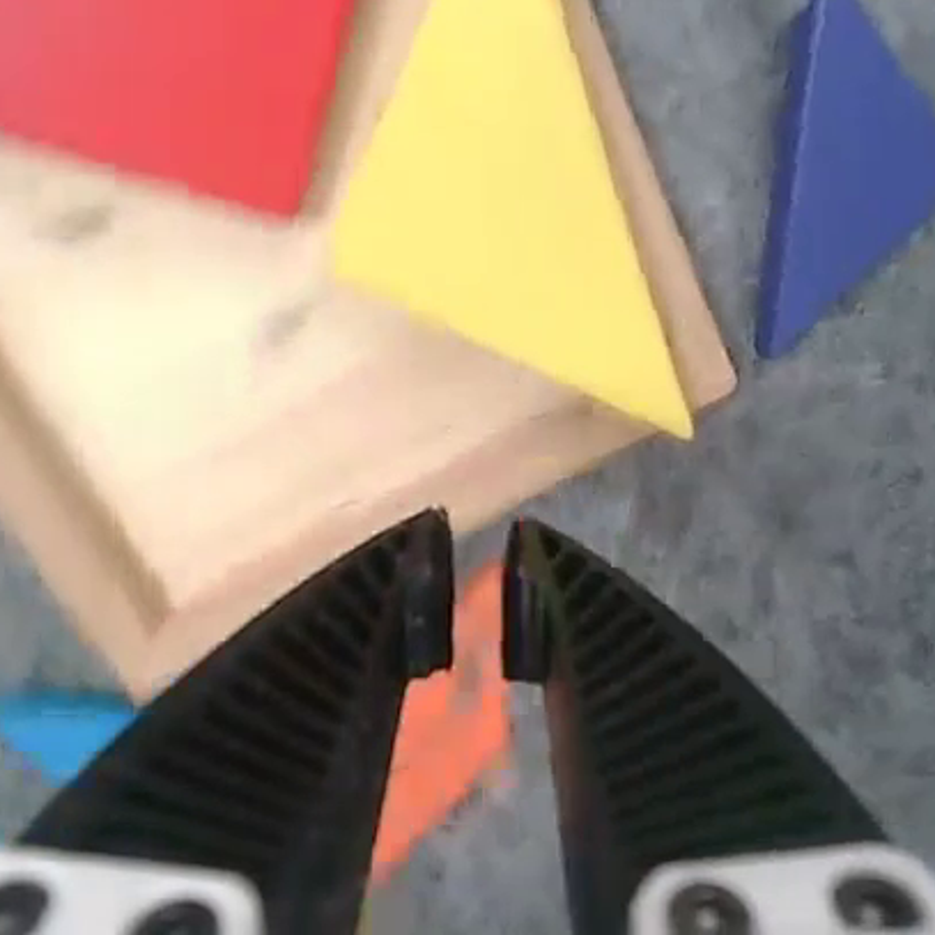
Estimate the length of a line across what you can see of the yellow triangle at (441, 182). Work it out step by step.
Actual span ≈ 4.1 cm
Opposite edges: (339, 214), (600, 135)
Span in the image = √((600 − 339)² + (214 − 135)²) = 273 px
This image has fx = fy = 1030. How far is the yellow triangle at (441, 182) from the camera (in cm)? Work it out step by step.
Depth = focal length × actual span ÷ span in the image = 1030 × 4.1 ÷ 273 = 15.5 cm
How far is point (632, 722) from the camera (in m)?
0.096
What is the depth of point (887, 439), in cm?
20.6
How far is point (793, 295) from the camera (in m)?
0.184
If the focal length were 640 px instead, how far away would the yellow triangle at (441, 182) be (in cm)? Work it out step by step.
Depth = focal length × actual span ÷ span in the image = 640 × 4.1 ÷ 273 = 9.6 cm
